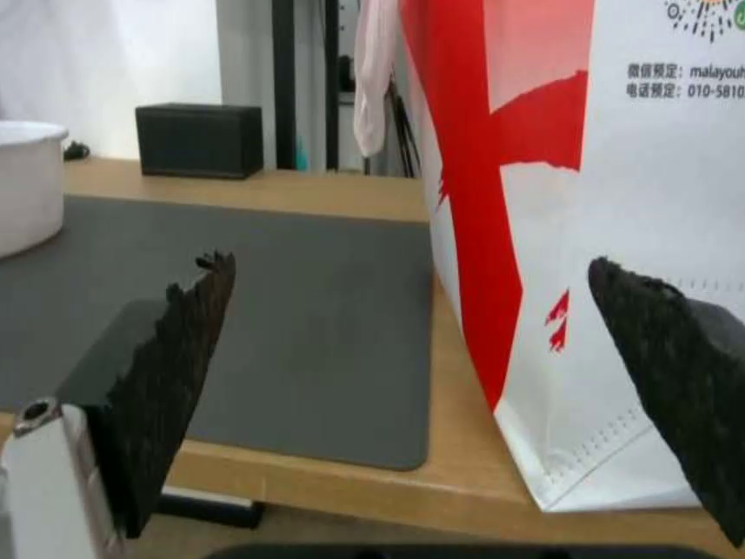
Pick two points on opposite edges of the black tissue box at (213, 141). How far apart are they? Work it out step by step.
Real span ≈ 23.1 cm
Edge pixels: (138, 138), (263, 143)
Span in the image = √((263 - 138)² + (143 - 138)²) = 125 px
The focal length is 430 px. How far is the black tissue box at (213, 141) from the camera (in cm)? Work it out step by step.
Distance = focal length · real span / span in the image = 430 · 23.1 / 125 = 79.5 cm
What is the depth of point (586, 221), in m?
0.200
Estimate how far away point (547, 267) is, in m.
0.210
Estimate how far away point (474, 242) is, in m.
0.234
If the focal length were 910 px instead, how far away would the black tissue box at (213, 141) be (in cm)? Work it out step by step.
Distance = focal length · real span / span in the image = 910 · 23.1 / 125 = 168.2 cm
